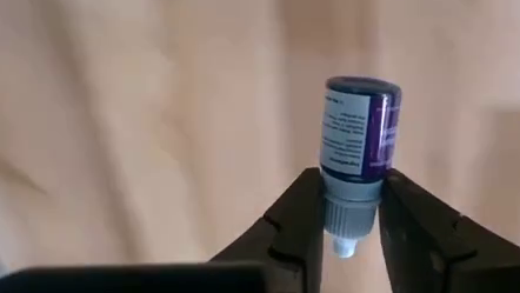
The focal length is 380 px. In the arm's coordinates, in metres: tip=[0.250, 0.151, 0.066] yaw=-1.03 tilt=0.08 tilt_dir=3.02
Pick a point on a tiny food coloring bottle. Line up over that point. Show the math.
Tiny food coloring bottle: at (359, 131)
Where the gripper would land: (353, 183)
Offset right in the image ≈ 0.000 m
Offset up in the image ≈ 0.021 m
Image right, in the arm's axes = (cos(yaw), sin(yaw)) = (cos(-1.03), sin(-1.03)) = (0.515, -0.857)
Image up, in the arm's axes = (-sin(yaw), cos(yaw)) = (0.857, 0.515)
Move = offset right * image right + offset up * image up = 0.000 * (0.515, -0.857) + 0.021 * (0.857, 0.515) = (0.018, 0.011) m
Target = tip + move = (0.250, 0.151) + (0.018, 0.011) = (0.268, 0.162) m
Distance to move = sqrt(0.018^2 + 0.011^2) = 0.021 m
Lined up already (within 0.02 m)? 0.021 >= 0.02, so no
